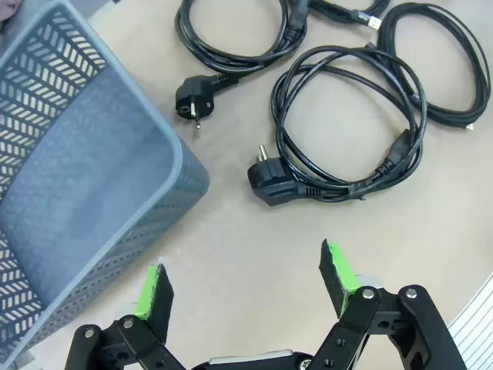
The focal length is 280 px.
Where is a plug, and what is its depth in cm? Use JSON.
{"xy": [273, 183], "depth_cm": 23.6}
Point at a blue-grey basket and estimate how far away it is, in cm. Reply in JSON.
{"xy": [91, 193], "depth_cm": 27.9}
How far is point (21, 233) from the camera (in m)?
0.285
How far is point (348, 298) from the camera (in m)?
0.101
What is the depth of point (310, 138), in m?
0.267
